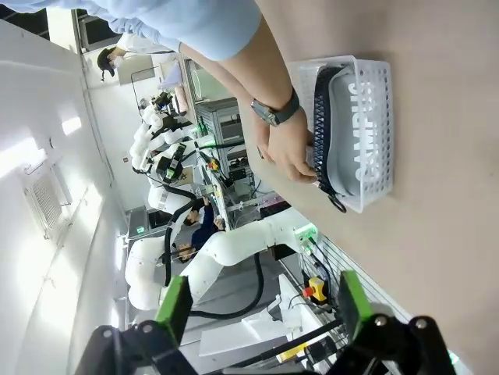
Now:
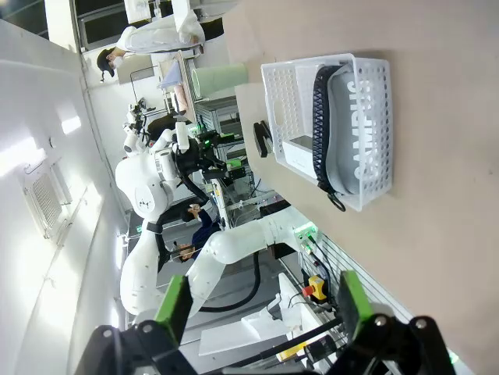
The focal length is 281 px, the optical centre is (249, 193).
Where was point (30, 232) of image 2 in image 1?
[30, 232]
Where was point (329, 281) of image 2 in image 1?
[329, 282]
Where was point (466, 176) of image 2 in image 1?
[467, 178]
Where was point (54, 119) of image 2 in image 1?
[54, 119]
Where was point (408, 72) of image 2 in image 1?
[409, 74]
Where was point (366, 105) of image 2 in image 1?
[367, 107]
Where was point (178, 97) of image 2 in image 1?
[178, 98]
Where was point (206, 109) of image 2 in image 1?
[206, 110]
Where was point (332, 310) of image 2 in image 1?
[332, 311]
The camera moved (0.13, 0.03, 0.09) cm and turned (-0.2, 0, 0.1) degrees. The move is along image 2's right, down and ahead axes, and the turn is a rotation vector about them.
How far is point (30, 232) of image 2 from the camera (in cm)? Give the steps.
Same point in image 1: (30, 232)
Lens distortion: too large to triangulate
Depth ≈ 195.4 cm
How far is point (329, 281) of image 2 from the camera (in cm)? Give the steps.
Same point in image 1: (329, 282)
Lens distortion: too large to triangulate
Depth ≈ 99.3 cm
